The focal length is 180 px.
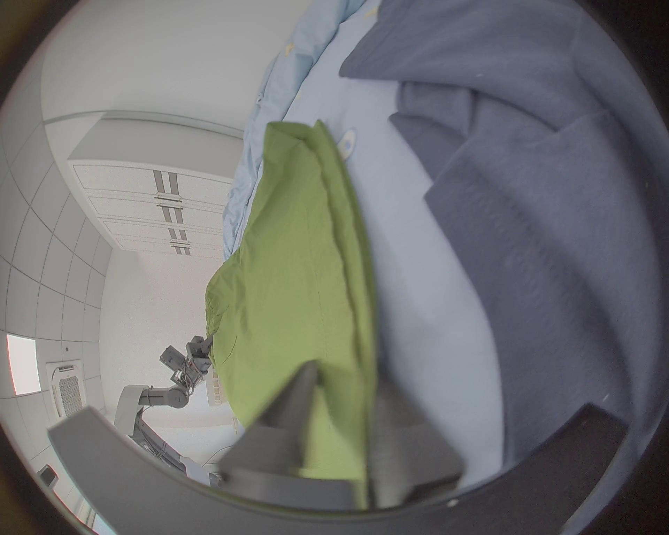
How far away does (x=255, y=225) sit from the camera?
183 millimetres

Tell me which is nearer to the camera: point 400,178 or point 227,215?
point 400,178

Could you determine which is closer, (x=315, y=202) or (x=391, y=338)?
(x=391, y=338)

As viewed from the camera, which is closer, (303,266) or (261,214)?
(303,266)

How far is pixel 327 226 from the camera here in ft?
0.302

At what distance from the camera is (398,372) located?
0.064 m

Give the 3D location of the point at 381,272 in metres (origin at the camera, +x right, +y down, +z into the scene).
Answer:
(0.022, 0.002, 0.080)

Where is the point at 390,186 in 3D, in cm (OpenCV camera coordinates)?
(2.7, -3.9, 7.9)

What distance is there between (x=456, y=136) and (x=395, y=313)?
0.071 metres

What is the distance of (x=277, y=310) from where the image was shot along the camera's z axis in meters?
0.137

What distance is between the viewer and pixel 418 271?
2.55 inches

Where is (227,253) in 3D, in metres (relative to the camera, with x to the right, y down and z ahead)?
(-0.650, -0.096, 1.009)

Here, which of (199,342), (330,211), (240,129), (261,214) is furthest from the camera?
(240,129)

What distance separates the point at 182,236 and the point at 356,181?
2272mm

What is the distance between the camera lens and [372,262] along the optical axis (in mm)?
86

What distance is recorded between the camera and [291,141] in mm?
121

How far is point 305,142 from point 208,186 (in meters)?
1.422

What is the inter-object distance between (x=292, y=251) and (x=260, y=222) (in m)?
0.081

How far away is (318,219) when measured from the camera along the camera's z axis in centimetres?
9.9

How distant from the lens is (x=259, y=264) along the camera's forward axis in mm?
187

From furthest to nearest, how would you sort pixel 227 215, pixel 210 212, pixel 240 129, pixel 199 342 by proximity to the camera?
pixel 210 212 → pixel 240 129 → pixel 227 215 → pixel 199 342

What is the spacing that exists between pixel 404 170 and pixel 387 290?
0.179 ft

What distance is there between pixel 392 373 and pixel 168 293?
11.032 feet
